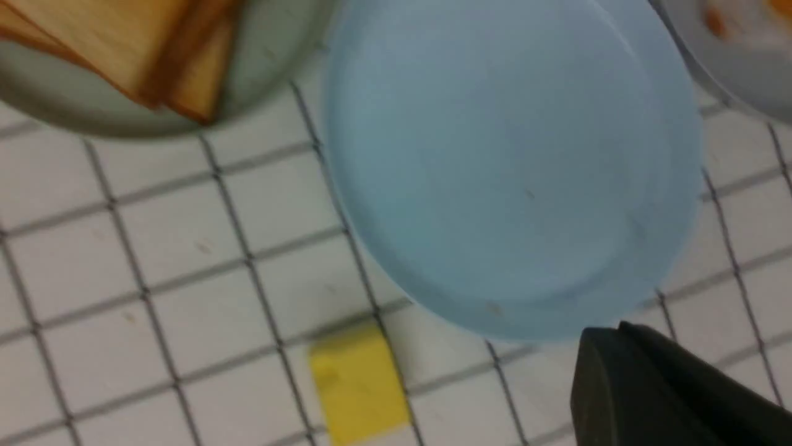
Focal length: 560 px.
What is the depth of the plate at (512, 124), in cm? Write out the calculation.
True size ≈ 18.7 cm
Edge pixels: (329, 170), (699, 170)
Size in pixels = 699 − 329 = 370 px
Distance = focal length × true size / size in pixels = 560 × 18.7 / 370 = 28.3 cm
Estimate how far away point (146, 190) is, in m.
0.260
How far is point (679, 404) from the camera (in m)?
0.084
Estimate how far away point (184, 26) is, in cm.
22.9
